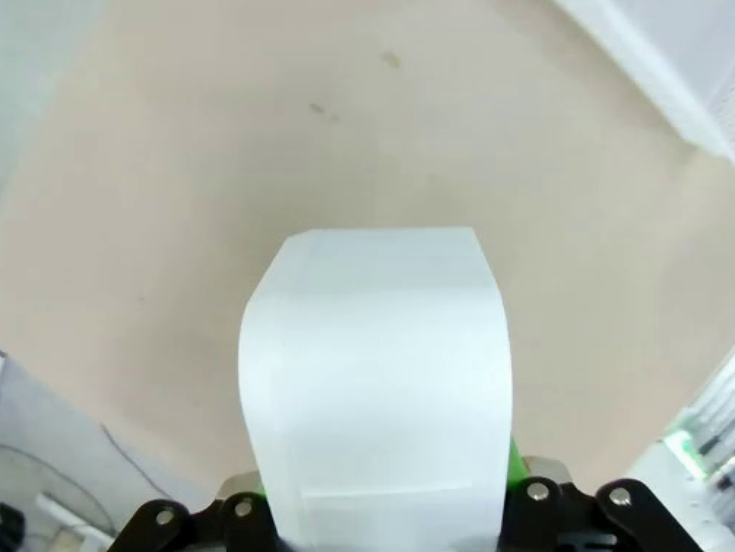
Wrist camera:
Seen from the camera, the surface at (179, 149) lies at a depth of 34 cm.
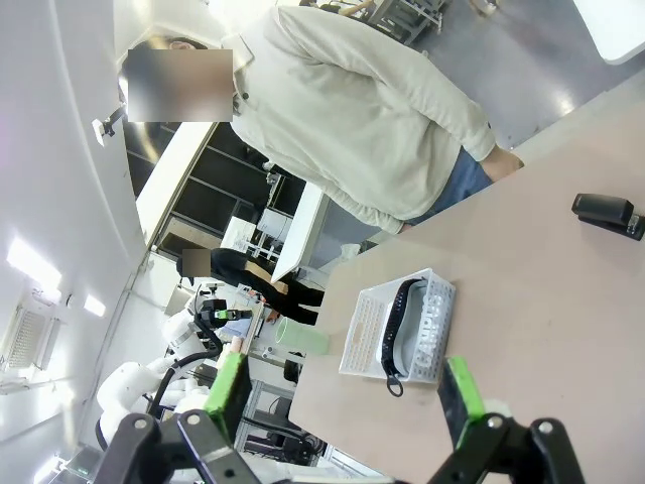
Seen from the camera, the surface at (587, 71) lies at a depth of 152 cm.
